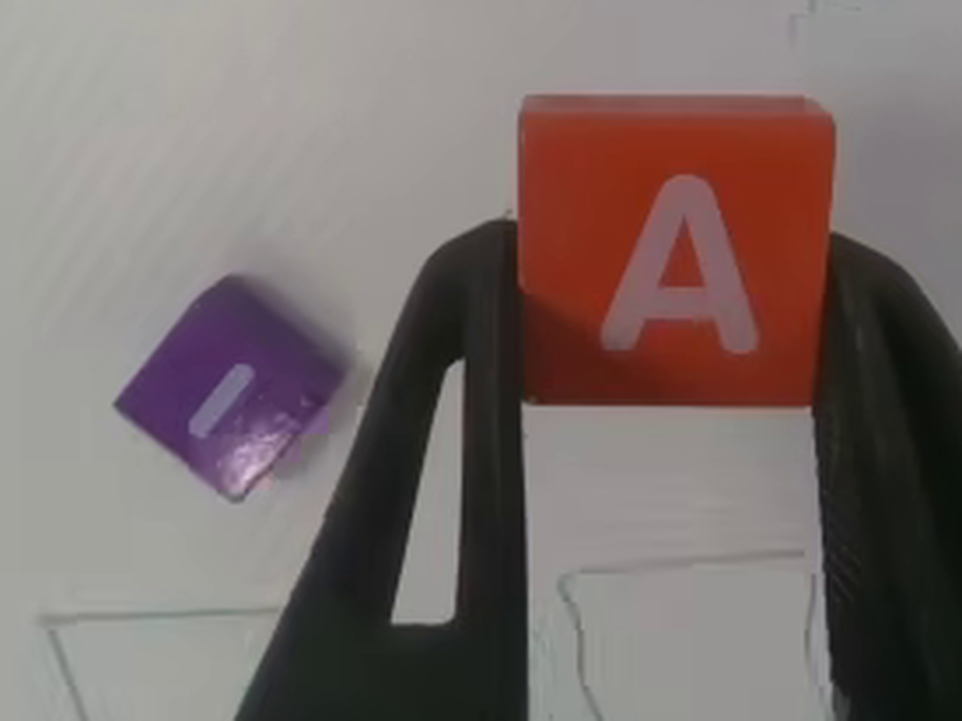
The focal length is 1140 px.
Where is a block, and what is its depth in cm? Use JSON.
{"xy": [669, 183], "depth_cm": 11.2}
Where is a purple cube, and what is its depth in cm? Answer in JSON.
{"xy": [236, 383], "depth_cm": 20.4}
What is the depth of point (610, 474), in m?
0.223
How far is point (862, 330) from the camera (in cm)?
10.9
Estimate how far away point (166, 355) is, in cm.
20.4
